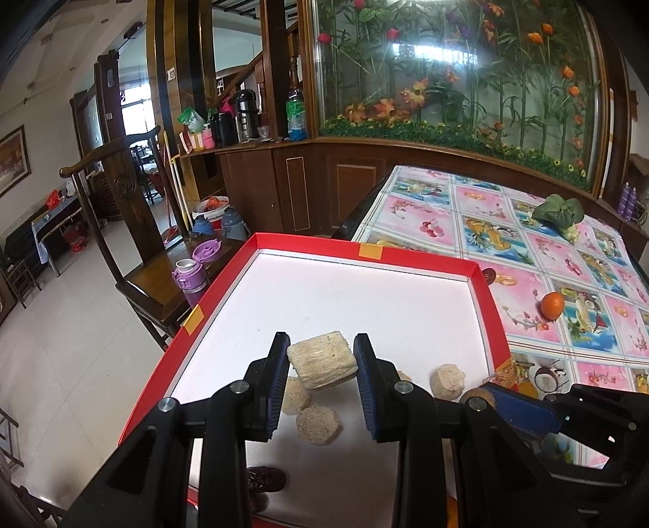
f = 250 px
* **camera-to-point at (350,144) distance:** 1.24 m
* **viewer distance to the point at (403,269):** 0.27 m
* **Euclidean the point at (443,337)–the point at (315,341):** 0.15 m
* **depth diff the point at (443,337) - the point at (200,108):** -1.28 m
